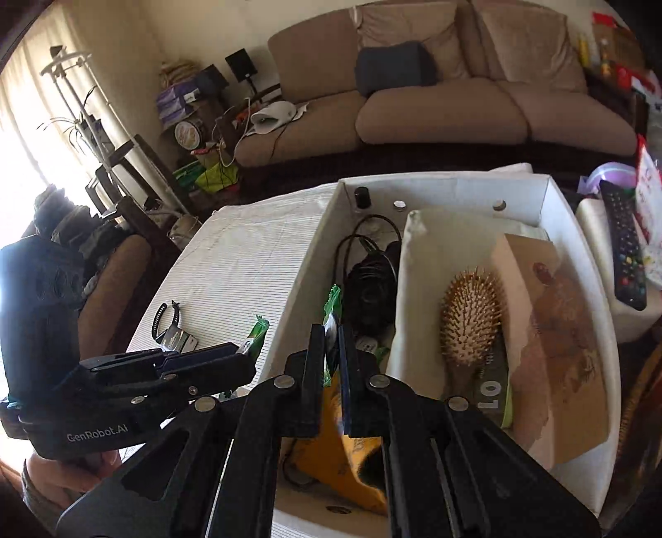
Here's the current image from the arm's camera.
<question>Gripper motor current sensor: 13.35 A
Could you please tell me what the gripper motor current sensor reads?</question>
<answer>The gripper motor current sensor reads 13.35 A.</answer>
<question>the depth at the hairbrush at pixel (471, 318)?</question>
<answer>212 millimetres</answer>
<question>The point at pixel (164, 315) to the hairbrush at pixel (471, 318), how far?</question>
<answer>577 millimetres</answer>
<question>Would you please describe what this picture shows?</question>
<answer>A black robotic gripper reaches over an open white box holding a brush, a cardboard box, a black cable and other items, with a brown sofa in the living room behind it.</answer>
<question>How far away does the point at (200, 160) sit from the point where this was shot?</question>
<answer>1341 millimetres</answer>
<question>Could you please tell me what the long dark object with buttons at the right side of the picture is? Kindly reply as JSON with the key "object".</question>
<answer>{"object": "remote control"}</answer>
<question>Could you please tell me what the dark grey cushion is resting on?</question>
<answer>On the brown sofa.</answer>
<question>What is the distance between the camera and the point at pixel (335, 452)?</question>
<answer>195 millimetres</answer>
